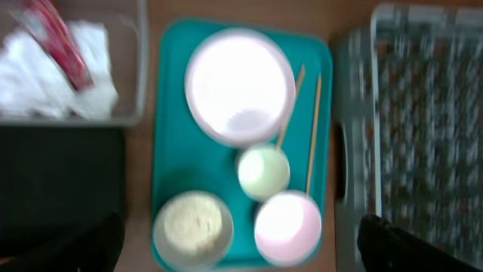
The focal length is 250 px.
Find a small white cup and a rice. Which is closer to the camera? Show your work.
Small white cup: pixel (262, 162), depth: about 35.0 cm
Rice: pixel (193, 214), depth: about 40.3 cm
Depths: 35.0 < 40.3
Closer to the camera: small white cup
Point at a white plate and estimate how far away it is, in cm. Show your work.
Pixel: (238, 80)
Edge pixels: (187, 101), (292, 72)
Apparent size = sqrt((292 - 187)^2 + (101 - 72)^2) = 109 px
Actual size: about 19.0 cm
Depth = focal length * actual size / apparent size = 250 * 19.0 / 109 = 43.6 cm
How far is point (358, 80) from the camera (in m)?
0.40
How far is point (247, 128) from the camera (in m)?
0.43
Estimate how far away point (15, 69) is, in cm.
33.6
